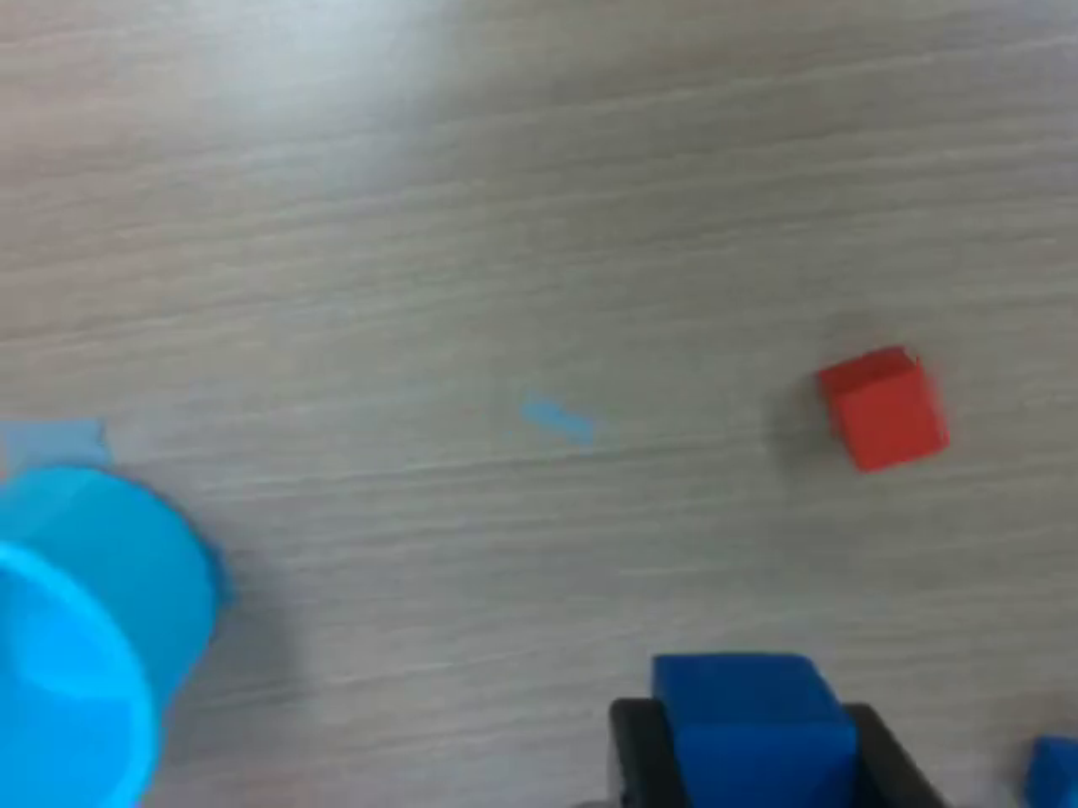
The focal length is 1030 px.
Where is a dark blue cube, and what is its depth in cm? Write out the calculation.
Position in the image: (765, 739)
Opposite edges: (672, 730), (854, 730)
Size in the image = 854 - 672 = 182 px
Physical size ~ 2.4 cm
Depth = focal length * physical size / size in the image = 1030 * 2.4 / 182 = 13.6 cm
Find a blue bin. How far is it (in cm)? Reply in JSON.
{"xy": [110, 598], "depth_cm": 27.0}
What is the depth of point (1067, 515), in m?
0.319
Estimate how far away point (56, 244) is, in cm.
31.0
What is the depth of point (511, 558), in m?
0.333
